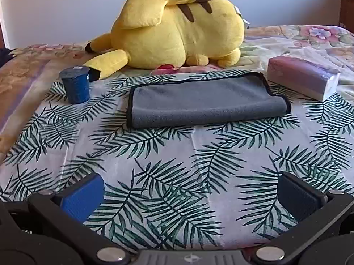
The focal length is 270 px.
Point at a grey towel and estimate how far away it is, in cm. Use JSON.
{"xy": [205, 101], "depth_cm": 52.5}
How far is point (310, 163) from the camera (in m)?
0.37
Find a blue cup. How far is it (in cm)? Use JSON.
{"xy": [76, 85], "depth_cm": 51.8}
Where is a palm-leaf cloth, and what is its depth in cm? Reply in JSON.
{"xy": [175, 174], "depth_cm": 36.3}
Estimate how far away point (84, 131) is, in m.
0.45
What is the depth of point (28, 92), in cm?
60.2
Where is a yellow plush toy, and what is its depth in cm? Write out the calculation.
Pixel: (179, 33)
Edge pixels: (110, 28), (244, 30)
Apparent size = √((244 − 110)² + (30 − 28)²) = 134 px
Actual size ≈ 38.3 cm
Depth = focal length × actual size ÷ apparent size = 270 × 38.3 ÷ 134 = 77.2 cm
